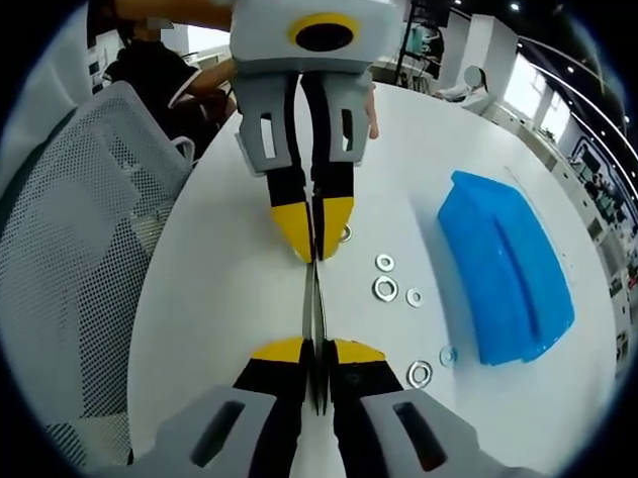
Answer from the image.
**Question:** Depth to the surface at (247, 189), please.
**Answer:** 19.5cm.

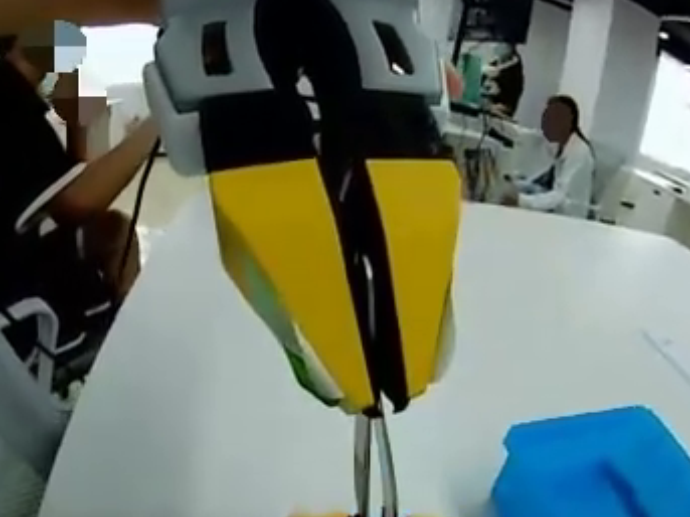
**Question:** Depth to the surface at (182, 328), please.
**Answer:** 34.0cm.

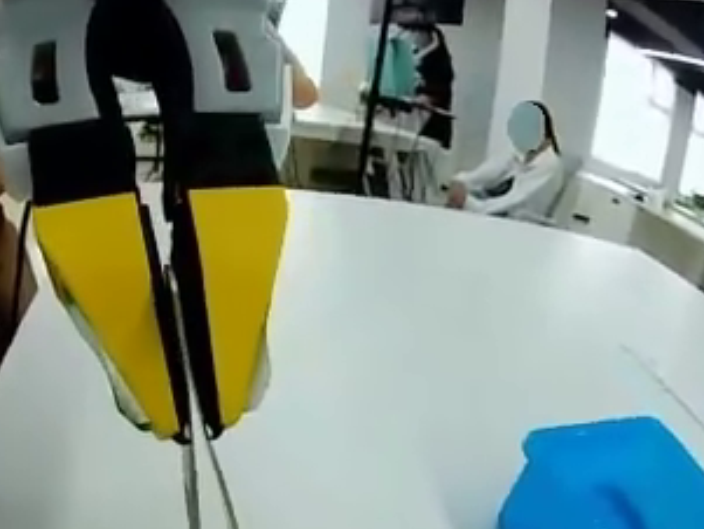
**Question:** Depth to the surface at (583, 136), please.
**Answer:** 428.9cm.

